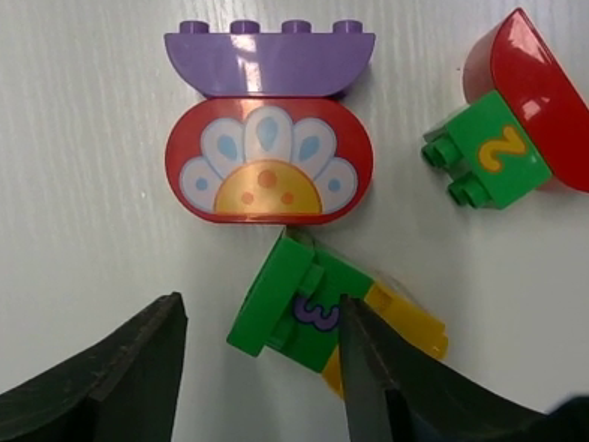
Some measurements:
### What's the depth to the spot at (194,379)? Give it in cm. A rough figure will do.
21 cm

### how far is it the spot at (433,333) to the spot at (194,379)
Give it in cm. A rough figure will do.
10 cm

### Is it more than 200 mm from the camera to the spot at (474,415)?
no

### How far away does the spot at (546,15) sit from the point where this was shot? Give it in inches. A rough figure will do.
8 in

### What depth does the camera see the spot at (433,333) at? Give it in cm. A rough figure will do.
15 cm

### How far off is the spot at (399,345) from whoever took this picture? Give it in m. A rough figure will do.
0.11 m

